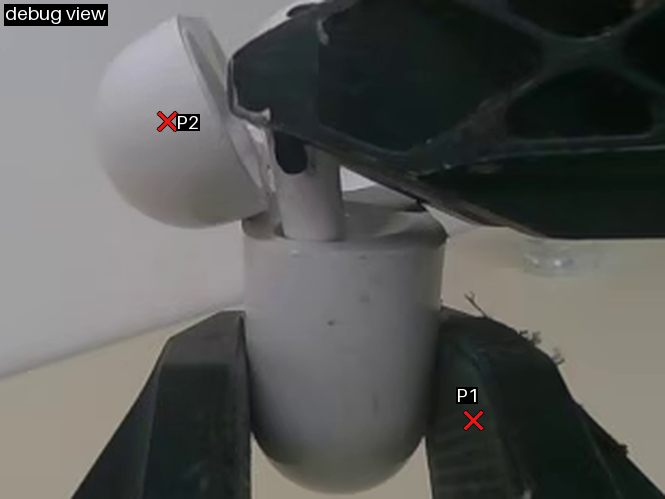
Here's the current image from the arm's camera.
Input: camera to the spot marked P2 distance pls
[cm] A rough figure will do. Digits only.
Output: 8
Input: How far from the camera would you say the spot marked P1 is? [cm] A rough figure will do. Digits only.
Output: 8
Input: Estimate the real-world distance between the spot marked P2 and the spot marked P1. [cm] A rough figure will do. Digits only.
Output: 4
